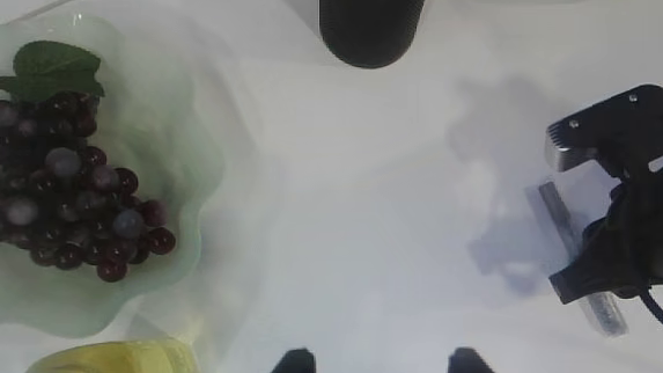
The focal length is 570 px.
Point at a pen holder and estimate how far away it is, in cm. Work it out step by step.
Location: (368, 28)
Opposite edges: (319, 23), (417, 23)
Apparent size = 417 − 319 = 98 px
True size ≈ 7.7 cm
Distance = focal length × true size / apparent size = 570 × 7.7 / 98 = 44.8 cm
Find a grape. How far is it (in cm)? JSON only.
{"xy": [127, 222], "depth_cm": 35.9}
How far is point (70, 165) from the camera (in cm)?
35.1
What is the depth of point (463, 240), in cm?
45.0
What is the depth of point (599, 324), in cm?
44.6
